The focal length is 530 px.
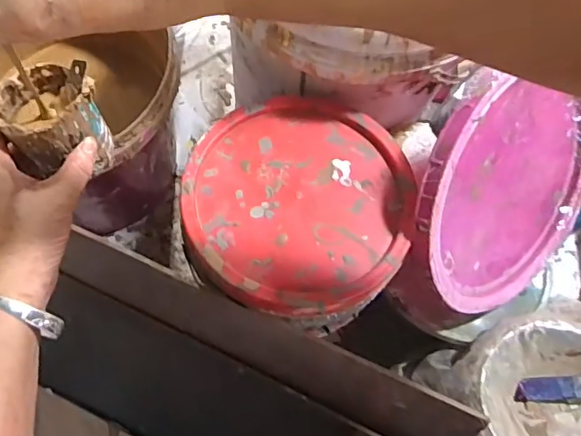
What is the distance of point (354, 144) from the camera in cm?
46.4

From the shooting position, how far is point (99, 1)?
19.9cm

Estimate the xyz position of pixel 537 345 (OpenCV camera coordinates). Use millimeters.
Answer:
(208, 108, 480)

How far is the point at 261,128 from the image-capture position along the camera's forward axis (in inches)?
18.35

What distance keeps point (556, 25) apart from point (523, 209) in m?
0.327

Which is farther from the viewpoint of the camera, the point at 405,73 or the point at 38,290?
the point at 405,73

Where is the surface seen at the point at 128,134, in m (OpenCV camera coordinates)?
(-0.138, -0.071, 0.437)

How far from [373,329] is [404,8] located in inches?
17.85

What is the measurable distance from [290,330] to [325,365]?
0.038 metres

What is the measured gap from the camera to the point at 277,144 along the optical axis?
0.461 metres

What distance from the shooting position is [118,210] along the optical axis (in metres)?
0.617

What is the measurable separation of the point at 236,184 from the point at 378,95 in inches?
6.13

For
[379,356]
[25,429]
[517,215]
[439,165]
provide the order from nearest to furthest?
[25,429] < [439,165] < [517,215] < [379,356]

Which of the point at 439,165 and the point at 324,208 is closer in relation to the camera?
the point at 439,165

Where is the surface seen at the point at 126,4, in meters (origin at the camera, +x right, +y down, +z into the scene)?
(-0.066, -0.085, 0.204)

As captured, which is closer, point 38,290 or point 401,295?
point 38,290

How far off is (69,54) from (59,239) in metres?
0.320

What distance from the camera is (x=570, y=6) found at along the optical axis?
7.73 inches

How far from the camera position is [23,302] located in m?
0.318

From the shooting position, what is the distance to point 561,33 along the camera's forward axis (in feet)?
0.676

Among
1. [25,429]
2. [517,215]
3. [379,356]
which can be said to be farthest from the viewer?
[379,356]

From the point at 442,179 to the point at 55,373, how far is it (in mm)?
502

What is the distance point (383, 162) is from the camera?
45.7cm
